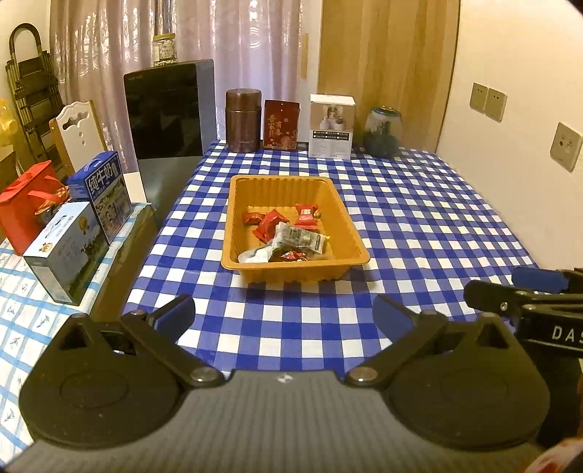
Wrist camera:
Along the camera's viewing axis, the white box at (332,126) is 76 cm out.
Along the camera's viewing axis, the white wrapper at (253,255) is 43 cm out.
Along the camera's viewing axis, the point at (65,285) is 58 cm out.
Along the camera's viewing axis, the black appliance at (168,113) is 91 cm out.
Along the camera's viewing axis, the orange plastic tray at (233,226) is 44 cm out.
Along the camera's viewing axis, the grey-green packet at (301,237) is 47 cm out.
